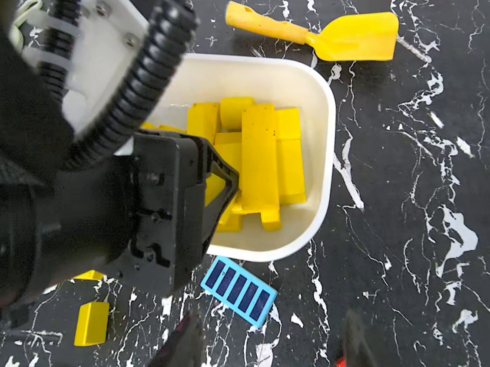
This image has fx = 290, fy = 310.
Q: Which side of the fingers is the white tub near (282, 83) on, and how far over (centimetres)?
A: 0.5 right
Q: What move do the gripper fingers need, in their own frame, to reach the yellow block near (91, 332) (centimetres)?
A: 14.8 left, 13.4 down, 8.8 forward
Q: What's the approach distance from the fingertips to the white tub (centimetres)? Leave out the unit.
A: 21.5
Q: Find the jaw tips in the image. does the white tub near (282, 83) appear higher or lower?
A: higher
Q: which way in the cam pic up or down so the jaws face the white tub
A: up
